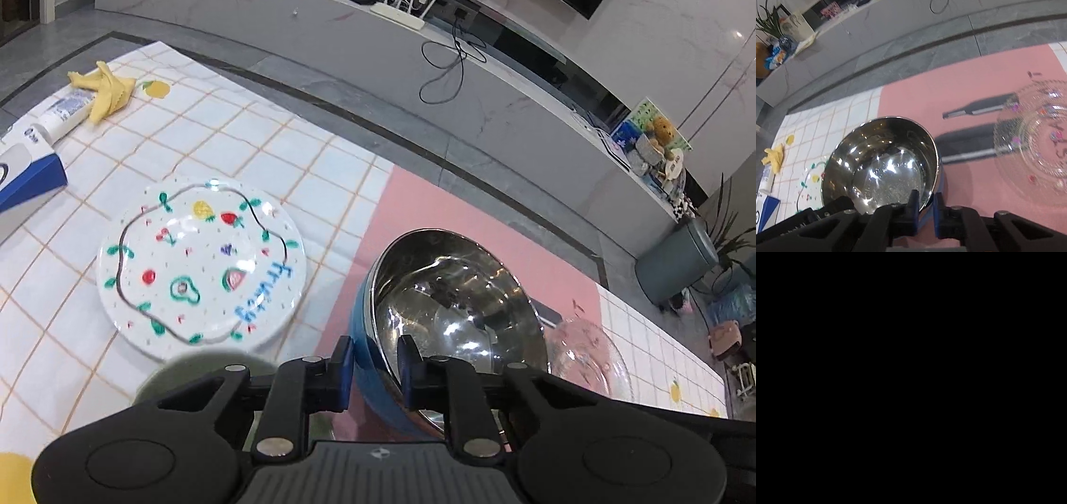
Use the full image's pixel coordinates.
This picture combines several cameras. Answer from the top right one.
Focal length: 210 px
Prompt: Is the point at (829, 7) nearer the camera than the bowl seen at (885, 160) is? (yes/no)
Response: No.

Prompt: Give the range difference of the point at (959, 186) relative to the point at (1028, 250). Answer in centimetres. A rough figure will do.
Response: 17 cm.

Prompt: How far would I have to move to get from the bowl seen at (885, 160) to the point at (959, 186) in a straight line in centimetres? A rough figure will do.
Response: 8 cm.

Prompt: nearer the camera? the point at (983, 22) or the point at (793, 53)
Response: The point at (983, 22).

Prompt: Which sits in front relative to the camera, the point at (970, 56) or the point at (843, 14)?
Response: The point at (970, 56).

Prompt: Estimate the real-world distance between the point at (843, 14) and the point at (1028, 250). Answer in centimetres. A rough figure will do.
Response: 152 cm.

Prompt: What's the as-the-crow-flies distance from the point at (829, 7) to the point at (793, 53) in centimetres? A rough figure will do.
Response: 44 cm.

